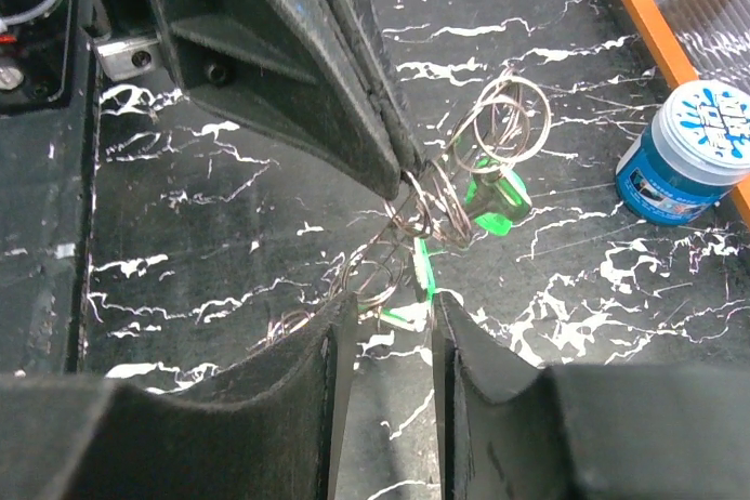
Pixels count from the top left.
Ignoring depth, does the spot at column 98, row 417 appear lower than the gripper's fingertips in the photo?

Yes.

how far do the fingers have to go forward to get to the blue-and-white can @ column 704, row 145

Looking down the gripper's axis, the fingertips are behind the blue-and-white can @ column 704, row 145 by 12.5 cm.

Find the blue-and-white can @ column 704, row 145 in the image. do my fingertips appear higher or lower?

In the image, the fingertips appear lower than the blue-and-white can @ column 704, row 145.

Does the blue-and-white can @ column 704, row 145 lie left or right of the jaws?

With respect to the fingers, the blue-and-white can @ column 704, row 145 is located on the right.

